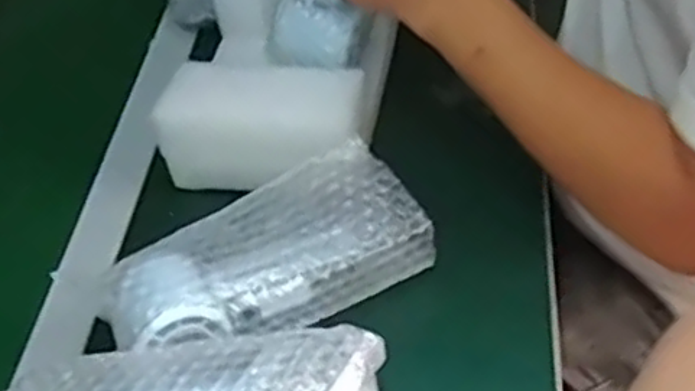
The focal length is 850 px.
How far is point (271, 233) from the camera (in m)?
0.49
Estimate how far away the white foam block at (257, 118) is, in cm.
60.4
